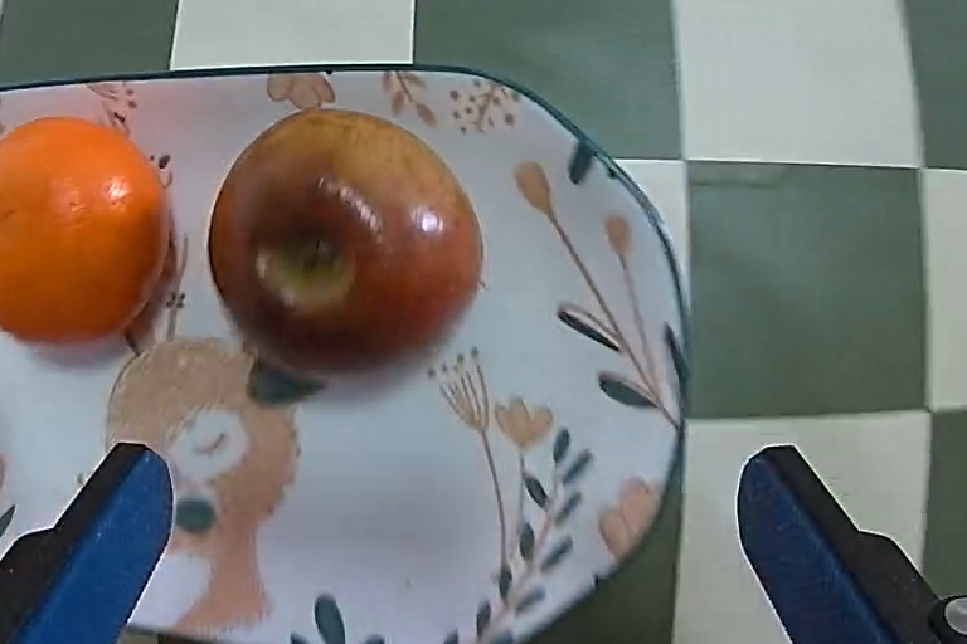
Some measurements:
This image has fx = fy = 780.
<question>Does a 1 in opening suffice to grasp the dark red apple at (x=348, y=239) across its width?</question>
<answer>nope</answer>
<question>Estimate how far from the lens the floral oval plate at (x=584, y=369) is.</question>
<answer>0.206 m</answer>
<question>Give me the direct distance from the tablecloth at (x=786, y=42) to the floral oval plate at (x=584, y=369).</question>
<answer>0.122 m</answer>
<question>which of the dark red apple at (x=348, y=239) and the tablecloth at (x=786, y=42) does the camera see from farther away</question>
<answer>the tablecloth</answer>
